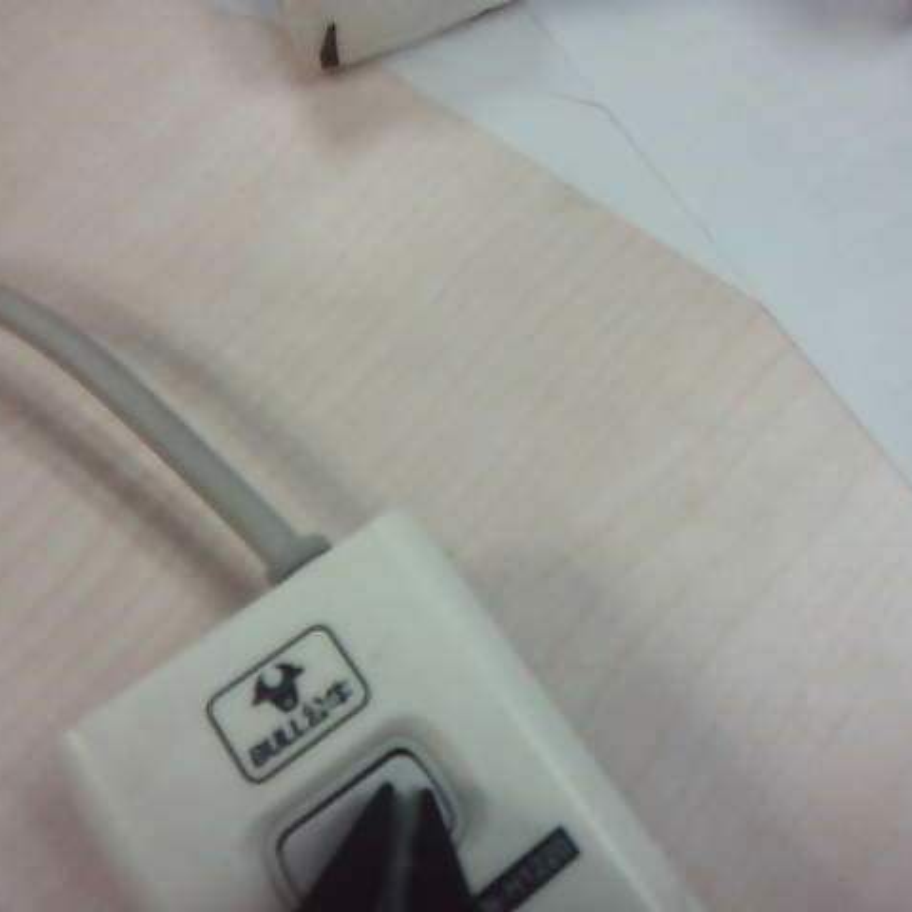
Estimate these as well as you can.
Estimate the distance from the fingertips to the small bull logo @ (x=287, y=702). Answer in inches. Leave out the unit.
0.9

